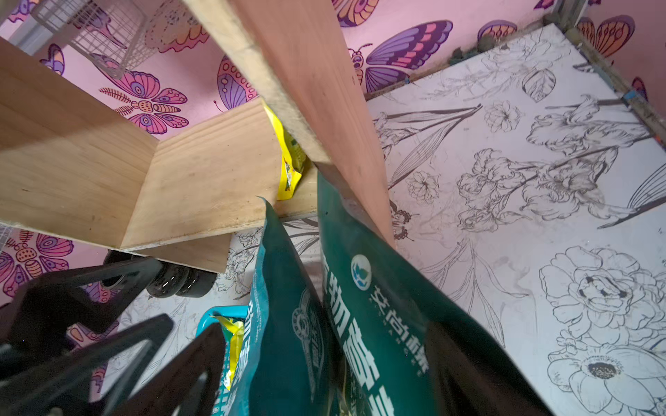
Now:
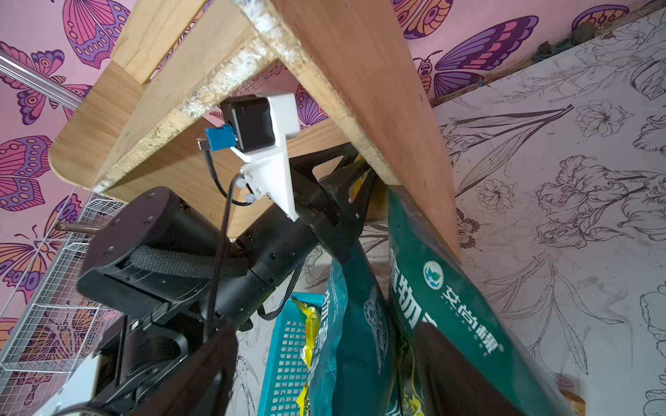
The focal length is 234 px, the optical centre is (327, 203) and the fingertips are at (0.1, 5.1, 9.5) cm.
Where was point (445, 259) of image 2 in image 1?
[376, 251]
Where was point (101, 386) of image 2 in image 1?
out of view
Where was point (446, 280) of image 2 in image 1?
[374, 278]
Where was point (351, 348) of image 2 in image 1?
[273, 376]
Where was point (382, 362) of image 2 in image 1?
[316, 383]
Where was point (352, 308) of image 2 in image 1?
[275, 322]
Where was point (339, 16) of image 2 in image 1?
out of view
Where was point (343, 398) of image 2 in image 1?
out of view
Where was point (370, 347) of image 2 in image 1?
[300, 368]
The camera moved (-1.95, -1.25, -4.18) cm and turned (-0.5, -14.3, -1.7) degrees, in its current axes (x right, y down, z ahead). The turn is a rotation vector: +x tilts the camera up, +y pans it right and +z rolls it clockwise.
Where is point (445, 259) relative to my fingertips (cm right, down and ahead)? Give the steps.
In image 1: (376, 251)
Lens distortion: small
Corrected for the turn = (376, 251) rotated by (0.5, 14.3, 1.7) degrees = (440, 256)
Disparity in x = 440 - 445 = -5 px, too small to triangulate
Depth ≈ 19.6 cm
Right of the camera ≈ 9.9 cm
Down from the camera ≈ 4.4 cm
Offset = (right, down, depth) - fingertips = (9.9, 4.4, 19.6) - (0.1, 5.1, 9.5) = (9.8, -0.7, 10.1) cm
Between the fingers? no
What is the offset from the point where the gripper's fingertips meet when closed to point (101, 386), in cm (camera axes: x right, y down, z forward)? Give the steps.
In image 1: out of view, so can't triangulate
Depth ≈ 16.7 cm
Right of the camera ≈ -16.1 cm
Down from the camera ≈ 12.2 cm
Offset = (right, down, depth) - fingertips = (-16.1, 12.2, 16.7) - (0.1, 5.1, 9.5) = (-16.2, 7.1, 7.2) cm
Between the fingers? no
